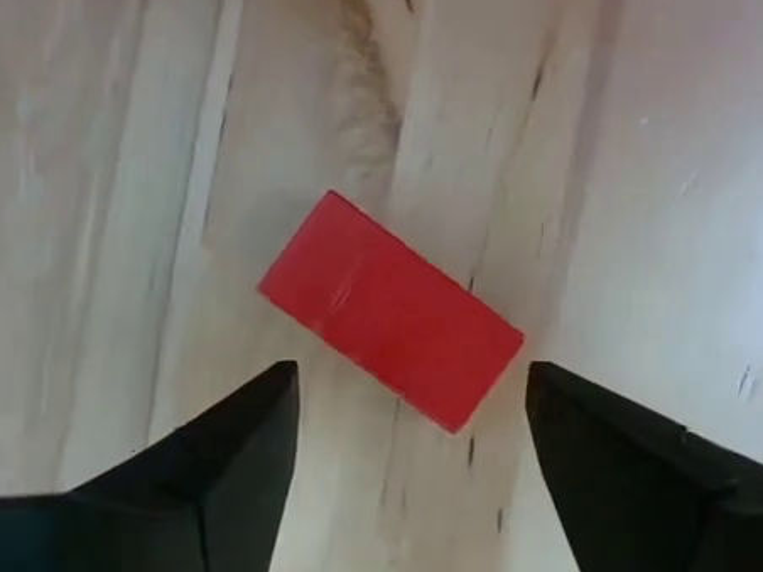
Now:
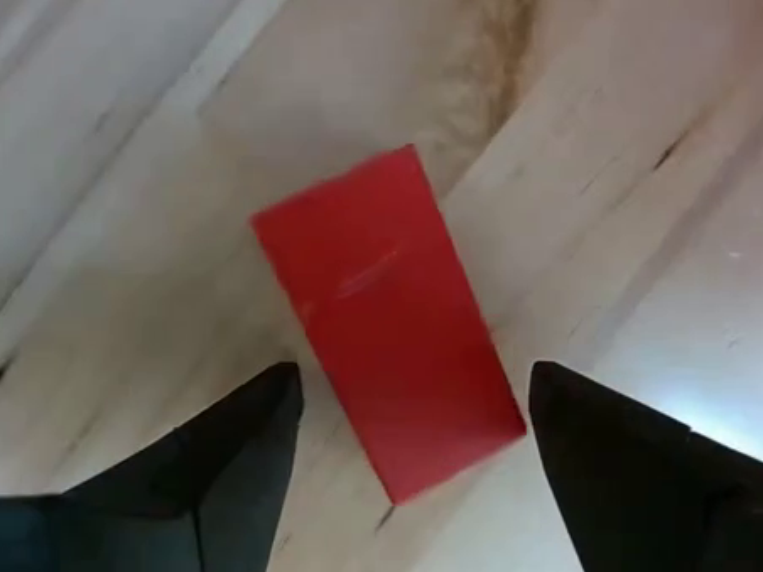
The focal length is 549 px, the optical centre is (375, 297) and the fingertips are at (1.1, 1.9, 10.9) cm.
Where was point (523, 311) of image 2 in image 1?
[490, 256]
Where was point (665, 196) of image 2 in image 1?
[557, 110]
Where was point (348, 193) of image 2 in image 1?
[309, 237]
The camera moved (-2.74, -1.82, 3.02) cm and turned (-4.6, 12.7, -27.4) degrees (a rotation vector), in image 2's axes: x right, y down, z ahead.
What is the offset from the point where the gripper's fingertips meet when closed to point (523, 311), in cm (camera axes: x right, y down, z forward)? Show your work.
Match in image 1: (490, 256)
Lens distortion: small
With the camera's turn undone = (490, 256) rotated by (4.6, -12.7, 27.4) degrees = (387, 243)
Shift in x = 387 - 523 = -136 px
Pixels from centre = 387 - 375 = 12 px
Depth = (focal length · move right - pixels from centre · move ahead) / shift = (549 · (-2.74) - 12 · 3.02) / (-136) = (-1504.26 - 36.24) / (-136) = -1540.5 / (-136) = 11.3 cm
Right of the camera = (x - centre x) · depth / focal length = (523 - 375) · 11.3 / 549 = 3.0 cm
Down from the camera = (y - centre y) · depth / focal length = (311 - 297) · 11.3 / 549 = 0.3 cm
From the fingertips = (right, down, depth) - fingertips = (3.0, 0.3, 11.3) - (1.1, 1.9, 10.9) = (1.9, -1.6, 0.4) cm
Would closing now pinch that exact spot? maybe
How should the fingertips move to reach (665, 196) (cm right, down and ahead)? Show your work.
Match in image 1: (557, 110)
Lens distortion: small
With the camera's turn undone = (557, 110) rotated by (4.6, -12.7, 27.4) degrees = (508, 148)
Shift in x = 508 - 665 = -157 px
Pixels from centre = 508 - 375 = 133 px
Depth = (focal length · move right - pixels from centre · move ahead) / shift = (549 · (-2.74) - 133 · 3.02) / (-157) = (-1504.26 - 401.66) / (-157) = -1905.92 / (-157) = 12.1 cm
Right of the camera = (x - centre x) · depth / focal length = (665 - 375) · 12.1 / 549 = 6.4 cm
Down from the camera = (y - centre y) · depth / focal length = (196 - 297) · 12.1 / 549 = -2.2 cm
From the fingertips = (right, down, depth) - fingertips = (6.4, -2.2, 12.1) - (1.1, 1.9, 10.9) = (5.3, -4.1, 1.2) cm
Would closing now pinch that exact spot? no
